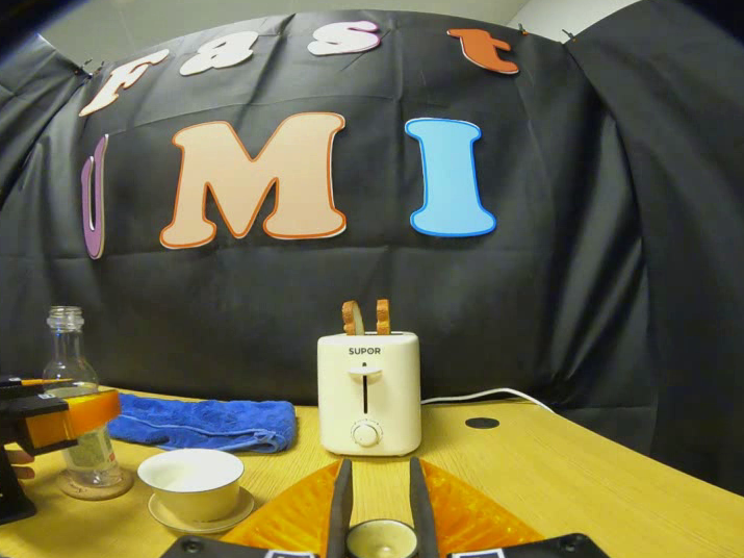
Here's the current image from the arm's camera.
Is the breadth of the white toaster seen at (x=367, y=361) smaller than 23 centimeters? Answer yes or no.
Yes.
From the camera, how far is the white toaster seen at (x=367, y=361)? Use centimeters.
I'd estimate 38.7 centimeters.
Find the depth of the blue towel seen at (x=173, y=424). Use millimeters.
The camera is 401 millimeters from the blue towel seen at (x=173, y=424).
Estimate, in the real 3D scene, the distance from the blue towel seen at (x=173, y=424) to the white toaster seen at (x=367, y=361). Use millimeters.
The distance is about 318 millimeters.
